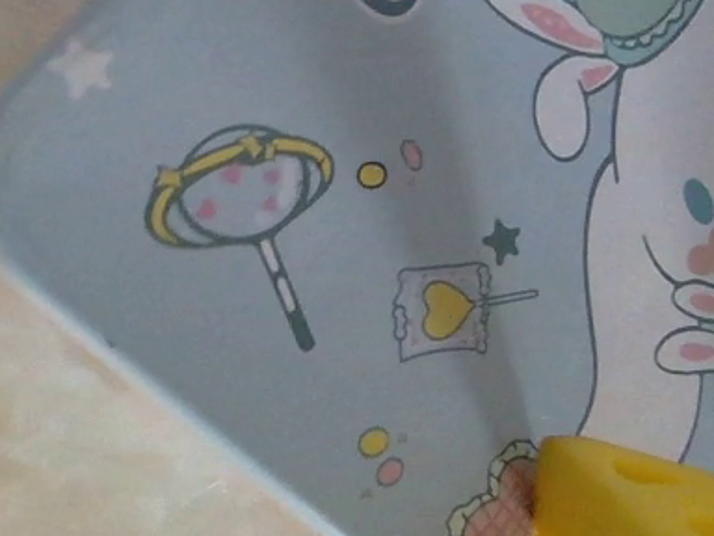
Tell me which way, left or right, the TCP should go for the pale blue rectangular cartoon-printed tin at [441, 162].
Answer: right
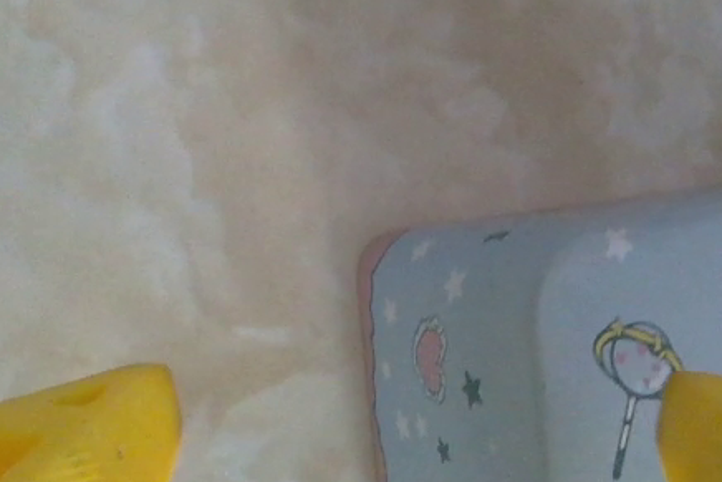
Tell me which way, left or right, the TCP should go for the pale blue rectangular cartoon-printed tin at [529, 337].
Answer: right
